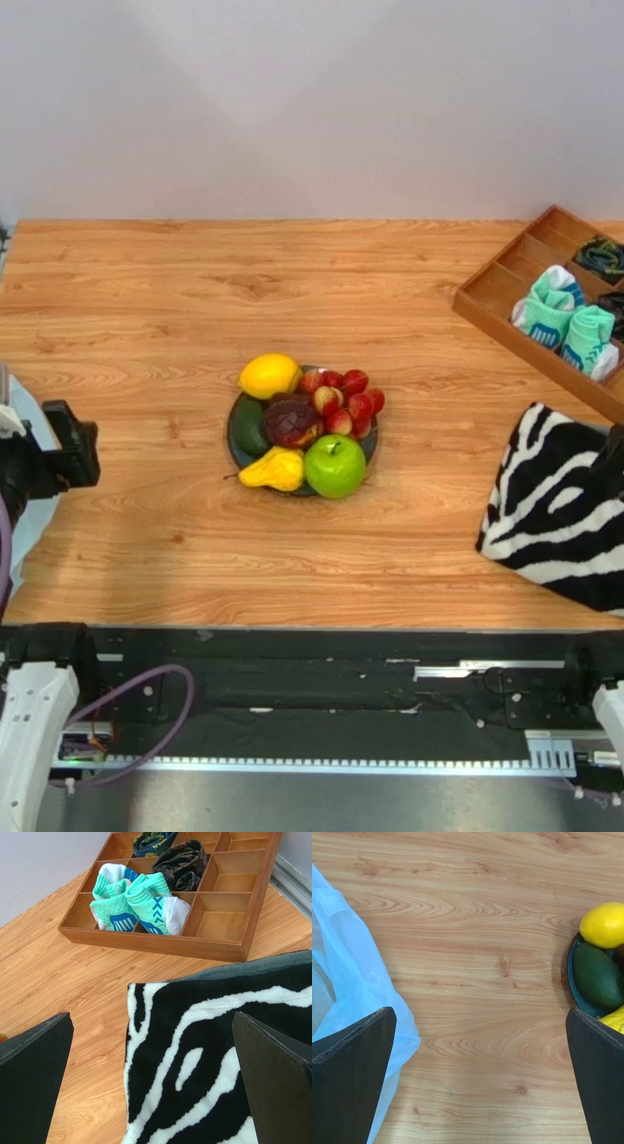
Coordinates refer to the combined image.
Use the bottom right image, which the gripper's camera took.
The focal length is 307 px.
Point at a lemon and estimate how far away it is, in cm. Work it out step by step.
Position in the image: (609, 925)
Endpoints: (601, 904), (616, 947)
Size in pixels = √((616 - 601)² + (947 - 904)²) = 46 px
Actual size ≈ 6.1 cm
Distance from the camera = focal length · actual size / size in pixels = 307 · 6.1 / 46 = 40.7 cm
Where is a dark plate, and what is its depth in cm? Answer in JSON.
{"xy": [570, 978], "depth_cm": 42.8}
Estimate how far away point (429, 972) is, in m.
0.428
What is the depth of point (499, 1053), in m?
0.400
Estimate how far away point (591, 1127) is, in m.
0.116
